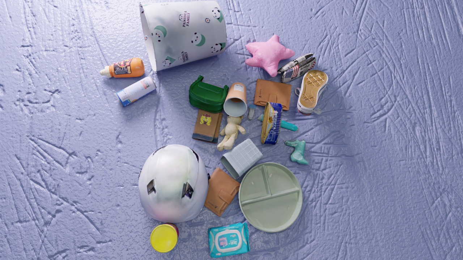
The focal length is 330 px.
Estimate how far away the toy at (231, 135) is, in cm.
112.4
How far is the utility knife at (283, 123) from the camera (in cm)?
120.1
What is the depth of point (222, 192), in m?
1.089
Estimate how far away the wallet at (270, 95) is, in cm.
121.6
